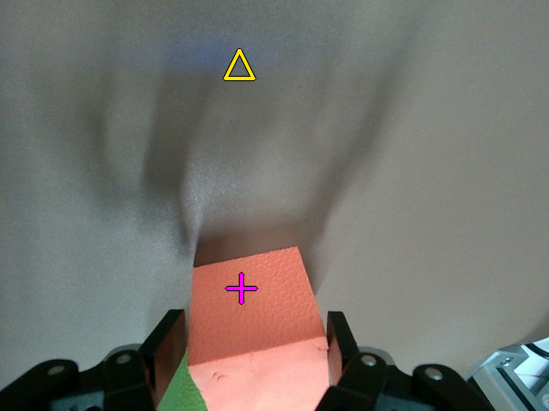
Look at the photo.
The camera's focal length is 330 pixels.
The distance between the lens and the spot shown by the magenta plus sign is 15.7 cm.
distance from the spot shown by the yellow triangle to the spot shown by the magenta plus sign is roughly 9.8 cm
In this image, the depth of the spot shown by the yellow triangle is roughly 13.0 cm.
